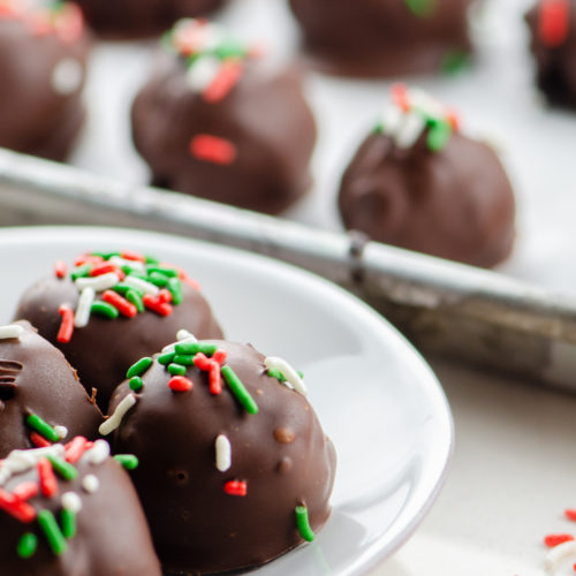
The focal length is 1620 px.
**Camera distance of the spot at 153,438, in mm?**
Approximately 216 mm

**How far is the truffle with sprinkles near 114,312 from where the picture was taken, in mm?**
Approximately 237 mm

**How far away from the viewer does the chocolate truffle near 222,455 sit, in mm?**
Approximately 213 mm

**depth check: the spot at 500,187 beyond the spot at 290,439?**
Yes

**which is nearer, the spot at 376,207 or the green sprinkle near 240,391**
The green sprinkle near 240,391

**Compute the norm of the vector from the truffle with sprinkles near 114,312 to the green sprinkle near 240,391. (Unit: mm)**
Approximately 30 mm

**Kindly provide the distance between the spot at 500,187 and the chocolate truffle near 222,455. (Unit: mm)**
Approximately 137 mm

